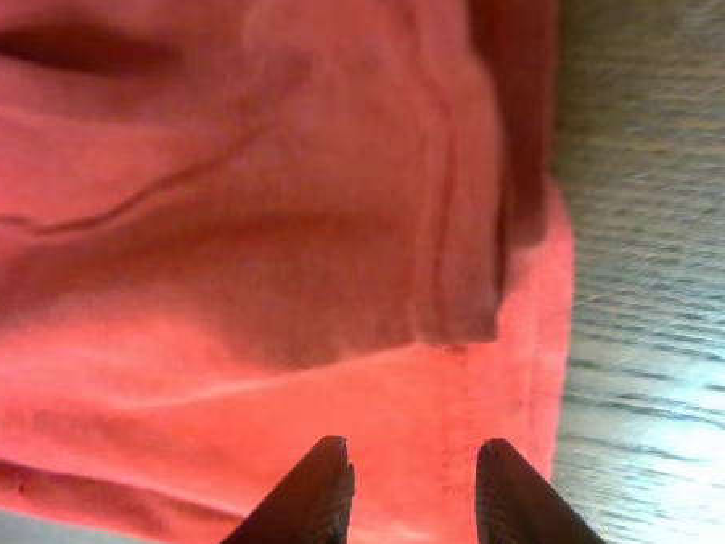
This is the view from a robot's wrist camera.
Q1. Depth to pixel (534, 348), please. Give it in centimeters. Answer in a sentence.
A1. Along the camera's viewing axis, pixel (534, 348) is 11.3 centimeters out.

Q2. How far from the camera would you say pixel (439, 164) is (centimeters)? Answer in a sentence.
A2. The distance between the lens and pixel (439, 164) is 10.4 centimeters.

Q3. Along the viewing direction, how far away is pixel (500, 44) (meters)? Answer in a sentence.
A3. Measured from the camera, pixel (500, 44) is 0.093 meters away.

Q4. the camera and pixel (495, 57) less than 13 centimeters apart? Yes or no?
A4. Yes

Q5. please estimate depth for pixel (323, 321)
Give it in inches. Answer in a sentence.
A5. The camera is separated from pixel (323, 321) by 5.0 inches.

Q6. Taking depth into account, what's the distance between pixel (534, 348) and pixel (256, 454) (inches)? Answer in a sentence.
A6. The straight-line distance between pixel (534, 348) and pixel (256, 454) is 3.6 inches.

